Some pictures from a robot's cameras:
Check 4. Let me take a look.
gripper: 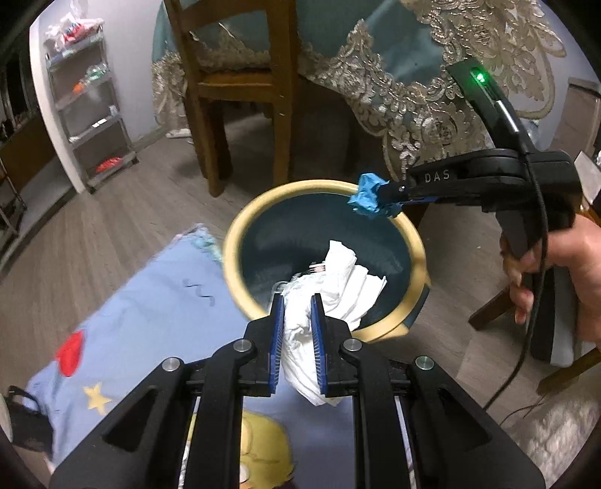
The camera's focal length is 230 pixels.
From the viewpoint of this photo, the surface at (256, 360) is 0.075 m away.
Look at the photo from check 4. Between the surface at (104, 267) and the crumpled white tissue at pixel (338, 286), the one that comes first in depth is the crumpled white tissue at pixel (338, 286).
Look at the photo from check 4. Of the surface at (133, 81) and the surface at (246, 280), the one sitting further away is the surface at (133, 81).
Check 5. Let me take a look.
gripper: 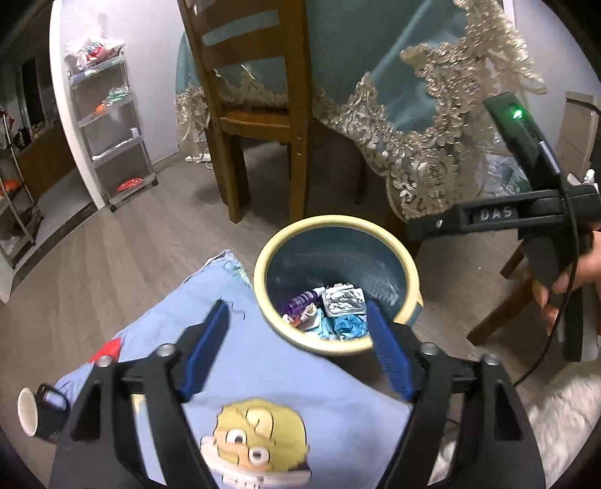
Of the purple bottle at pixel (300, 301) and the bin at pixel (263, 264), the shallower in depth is the bin.
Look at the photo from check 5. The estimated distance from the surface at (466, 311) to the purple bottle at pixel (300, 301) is 0.512 m.
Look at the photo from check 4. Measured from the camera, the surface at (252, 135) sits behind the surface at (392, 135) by 0.780 m.
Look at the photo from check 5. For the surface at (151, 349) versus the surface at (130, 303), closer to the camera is the surface at (151, 349).
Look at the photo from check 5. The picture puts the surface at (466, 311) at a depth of 0.544 m.
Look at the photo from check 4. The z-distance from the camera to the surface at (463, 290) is 0.517 m.
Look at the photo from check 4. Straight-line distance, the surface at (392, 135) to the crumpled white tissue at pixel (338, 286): 0.291 m.
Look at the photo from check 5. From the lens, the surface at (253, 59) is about 0.367 m away.
